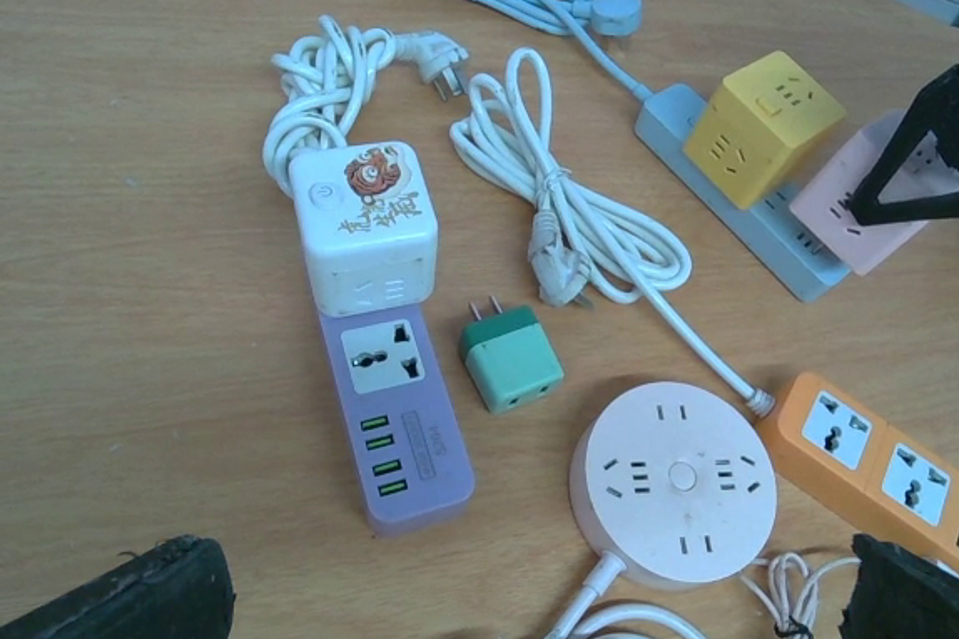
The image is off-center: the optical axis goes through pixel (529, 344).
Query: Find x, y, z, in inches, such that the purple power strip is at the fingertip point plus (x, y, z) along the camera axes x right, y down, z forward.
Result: (-2.1, 0.8, 7.8)
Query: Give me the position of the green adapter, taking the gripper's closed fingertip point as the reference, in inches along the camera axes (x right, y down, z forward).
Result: (-0.5, -1.2, 9.4)
